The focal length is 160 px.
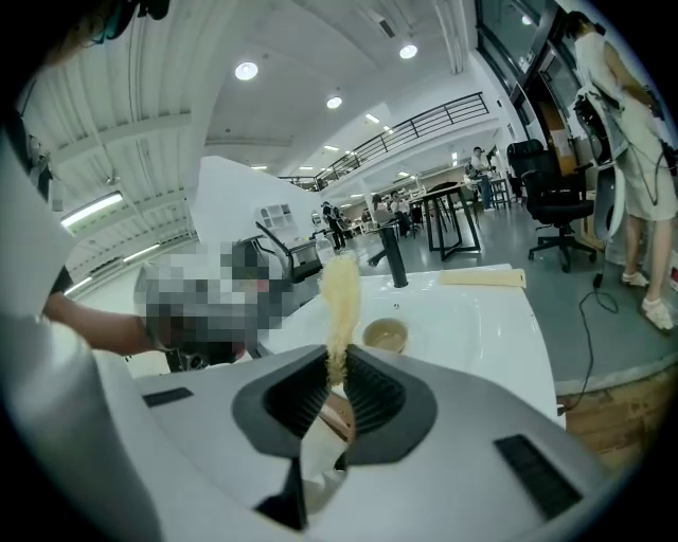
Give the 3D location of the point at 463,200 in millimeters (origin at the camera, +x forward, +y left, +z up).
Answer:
(1408, -1317, 701)

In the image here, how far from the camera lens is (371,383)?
0.070m

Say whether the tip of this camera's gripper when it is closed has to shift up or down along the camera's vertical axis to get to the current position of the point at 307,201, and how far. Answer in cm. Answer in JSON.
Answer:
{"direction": "up", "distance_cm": 221.2}

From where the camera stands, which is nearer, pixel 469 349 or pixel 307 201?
pixel 469 349

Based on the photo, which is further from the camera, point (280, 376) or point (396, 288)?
point (396, 288)

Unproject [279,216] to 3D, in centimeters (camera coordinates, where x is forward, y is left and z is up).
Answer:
(407.9, 170.6, 133.5)

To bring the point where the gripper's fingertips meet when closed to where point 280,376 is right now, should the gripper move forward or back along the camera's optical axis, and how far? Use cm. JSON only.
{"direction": "back", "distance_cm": 4.4}

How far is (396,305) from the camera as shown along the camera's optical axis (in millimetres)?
418

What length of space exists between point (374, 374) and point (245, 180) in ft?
15.892

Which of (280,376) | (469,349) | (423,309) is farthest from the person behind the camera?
(423,309)

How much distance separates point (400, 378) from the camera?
0.060 m

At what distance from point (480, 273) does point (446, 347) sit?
212 mm

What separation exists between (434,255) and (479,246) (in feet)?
1.836

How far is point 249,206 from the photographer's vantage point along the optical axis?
3.544 m

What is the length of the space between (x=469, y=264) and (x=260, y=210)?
4393mm

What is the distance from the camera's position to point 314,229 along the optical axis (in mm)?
5159

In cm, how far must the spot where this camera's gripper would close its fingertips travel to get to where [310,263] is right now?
137.9

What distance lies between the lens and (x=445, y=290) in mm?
349

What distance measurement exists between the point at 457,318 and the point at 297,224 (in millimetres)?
4750

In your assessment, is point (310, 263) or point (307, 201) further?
point (307, 201)

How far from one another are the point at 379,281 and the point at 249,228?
3.905m

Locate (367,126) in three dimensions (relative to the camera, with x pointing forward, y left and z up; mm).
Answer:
(5082, -1001, 5502)

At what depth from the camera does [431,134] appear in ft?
12.842

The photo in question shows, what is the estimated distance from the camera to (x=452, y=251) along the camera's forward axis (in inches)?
67.60

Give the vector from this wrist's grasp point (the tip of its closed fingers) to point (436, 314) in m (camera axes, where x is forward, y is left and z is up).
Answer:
(0.201, -0.213, -0.055)

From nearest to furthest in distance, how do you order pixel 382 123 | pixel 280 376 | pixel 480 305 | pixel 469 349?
1. pixel 280 376
2. pixel 469 349
3. pixel 480 305
4. pixel 382 123

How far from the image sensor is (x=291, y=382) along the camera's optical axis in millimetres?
65
